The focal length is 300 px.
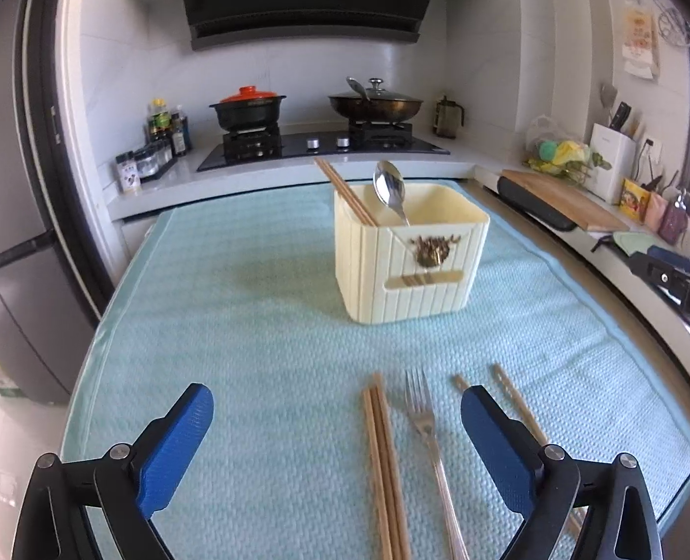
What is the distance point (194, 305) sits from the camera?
0.375m

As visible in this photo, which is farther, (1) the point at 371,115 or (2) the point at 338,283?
(1) the point at 371,115

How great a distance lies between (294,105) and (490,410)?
1.290 meters

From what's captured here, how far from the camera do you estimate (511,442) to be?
70 mm

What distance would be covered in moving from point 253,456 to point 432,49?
1525 millimetres

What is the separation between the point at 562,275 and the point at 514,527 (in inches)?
17.14

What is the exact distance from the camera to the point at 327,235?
529 mm

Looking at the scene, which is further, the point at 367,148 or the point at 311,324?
the point at 367,148

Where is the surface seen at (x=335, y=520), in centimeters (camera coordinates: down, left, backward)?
(18.1, 0.5, -17.6)

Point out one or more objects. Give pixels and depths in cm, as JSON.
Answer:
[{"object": "desk", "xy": [239, 349], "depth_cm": 31.8}]

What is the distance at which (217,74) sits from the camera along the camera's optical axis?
3.046ft

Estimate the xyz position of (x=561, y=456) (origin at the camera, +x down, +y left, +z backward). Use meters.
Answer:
(0.048, -0.062, -0.058)

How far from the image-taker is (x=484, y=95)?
0.927m

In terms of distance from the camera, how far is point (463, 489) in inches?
7.49

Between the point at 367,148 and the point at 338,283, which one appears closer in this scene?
the point at 338,283

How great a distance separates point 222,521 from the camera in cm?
16.7

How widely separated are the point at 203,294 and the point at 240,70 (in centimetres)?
104.4

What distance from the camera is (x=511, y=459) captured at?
2.62 inches
